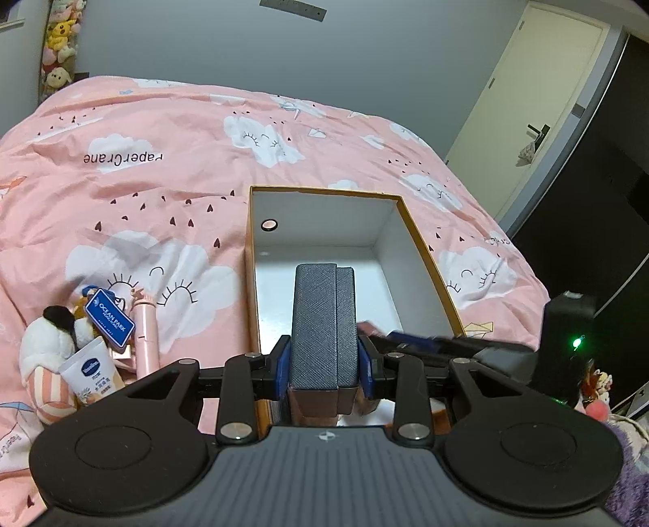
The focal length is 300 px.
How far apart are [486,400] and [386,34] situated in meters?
2.283

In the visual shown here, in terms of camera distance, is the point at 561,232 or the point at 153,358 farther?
the point at 561,232

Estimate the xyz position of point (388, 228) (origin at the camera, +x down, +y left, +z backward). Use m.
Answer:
(-0.069, -0.097, -0.465)

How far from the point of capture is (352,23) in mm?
1492

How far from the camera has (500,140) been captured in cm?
190.5

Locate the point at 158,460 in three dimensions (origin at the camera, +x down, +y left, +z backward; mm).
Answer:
(38, 34, -46)

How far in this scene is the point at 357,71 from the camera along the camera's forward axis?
5.808 ft

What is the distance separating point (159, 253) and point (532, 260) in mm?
2220

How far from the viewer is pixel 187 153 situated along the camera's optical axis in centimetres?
55.8

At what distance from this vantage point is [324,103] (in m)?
1.900

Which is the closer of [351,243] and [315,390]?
[315,390]

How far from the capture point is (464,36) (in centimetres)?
161.6

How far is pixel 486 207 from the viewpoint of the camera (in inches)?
82.15

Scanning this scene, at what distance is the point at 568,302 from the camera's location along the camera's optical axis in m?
0.138

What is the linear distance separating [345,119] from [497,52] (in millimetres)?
1835

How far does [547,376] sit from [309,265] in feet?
0.536

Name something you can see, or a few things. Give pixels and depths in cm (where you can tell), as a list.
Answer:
- grey textured box (325, 320): 15.0 cm
- orange-rimmed open box (422, 251): 38.7 cm
- pink tube (145, 333): 29.0 cm
- plush toy (41, 357)
- white lotion tube (91, 373): 20.6 cm
- blue tag (110, 322): 25.4 cm

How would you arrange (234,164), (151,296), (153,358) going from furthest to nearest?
(234,164)
(151,296)
(153,358)
